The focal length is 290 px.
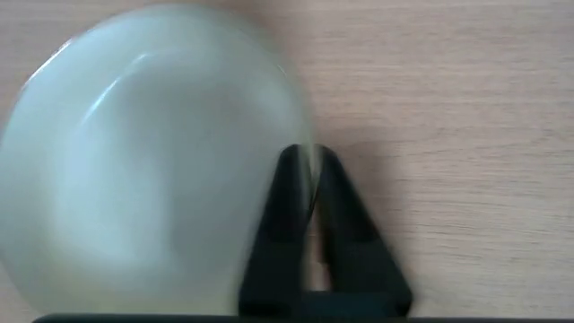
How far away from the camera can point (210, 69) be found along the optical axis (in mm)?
149

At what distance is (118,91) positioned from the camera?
0.152 meters

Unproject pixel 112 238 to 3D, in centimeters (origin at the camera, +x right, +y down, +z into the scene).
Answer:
(-8.9, 3.9, 15.0)

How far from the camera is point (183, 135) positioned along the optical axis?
15.2cm

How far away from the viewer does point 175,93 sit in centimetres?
15.2

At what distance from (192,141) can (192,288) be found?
0.074 metres

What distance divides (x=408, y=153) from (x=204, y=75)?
10.5 centimetres

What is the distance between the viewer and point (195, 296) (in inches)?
5.64

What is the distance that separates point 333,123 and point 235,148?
0.050m

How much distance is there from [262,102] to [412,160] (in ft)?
0.244

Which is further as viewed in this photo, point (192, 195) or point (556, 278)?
point (192, 195)

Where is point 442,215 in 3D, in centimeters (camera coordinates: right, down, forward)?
(6.4, 2.2, 12.0)

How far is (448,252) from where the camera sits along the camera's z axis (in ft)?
0.383

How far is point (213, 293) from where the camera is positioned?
14.4cm

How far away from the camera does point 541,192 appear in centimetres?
11.8

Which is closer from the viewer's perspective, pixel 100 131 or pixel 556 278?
pixel 556 278

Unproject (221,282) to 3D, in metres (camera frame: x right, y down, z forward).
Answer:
(-0.032, 0.060, 0.145)

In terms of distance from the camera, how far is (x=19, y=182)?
143mm

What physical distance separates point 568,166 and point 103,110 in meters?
0.215

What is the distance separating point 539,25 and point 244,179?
158 mm
